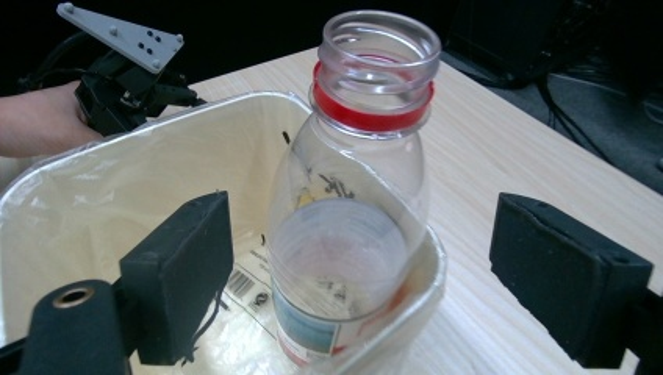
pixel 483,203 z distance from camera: 35 cm
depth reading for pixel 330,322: 14 cm
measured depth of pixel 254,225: 29 cm
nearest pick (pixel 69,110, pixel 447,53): Pixel 69,110
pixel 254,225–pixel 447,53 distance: 178 cm
